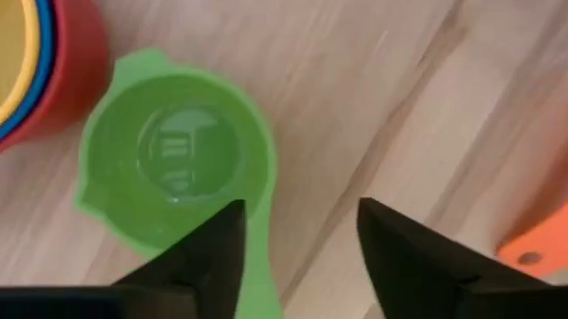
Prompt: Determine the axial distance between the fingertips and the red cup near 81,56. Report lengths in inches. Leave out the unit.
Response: 1.1

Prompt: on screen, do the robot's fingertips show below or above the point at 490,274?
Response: above

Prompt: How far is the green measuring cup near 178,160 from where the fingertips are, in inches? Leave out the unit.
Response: 3.0

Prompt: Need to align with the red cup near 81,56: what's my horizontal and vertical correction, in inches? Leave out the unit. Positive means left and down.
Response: (+3.0, -1.9)

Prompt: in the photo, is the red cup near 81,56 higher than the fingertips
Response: yes

